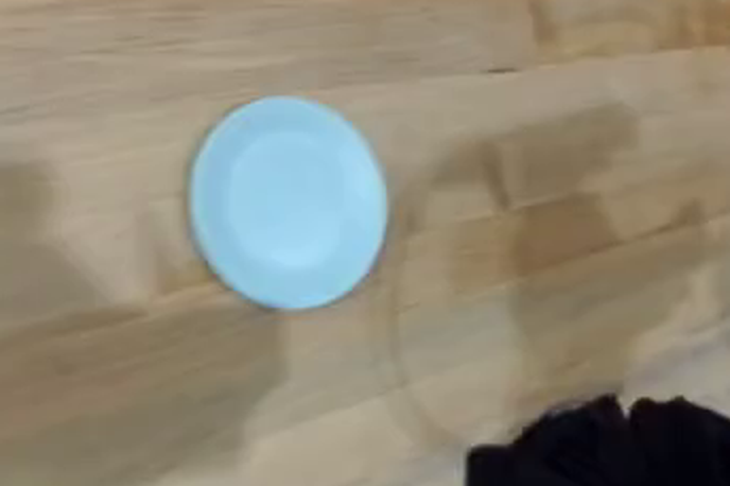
Looking at this photo, what's the depth of the light blue plate at 287,172, in cm? No need to be exact.

43

Let's figure out how wide the light blue plate at 287,172 is. (in cm) No need to be exact.

11

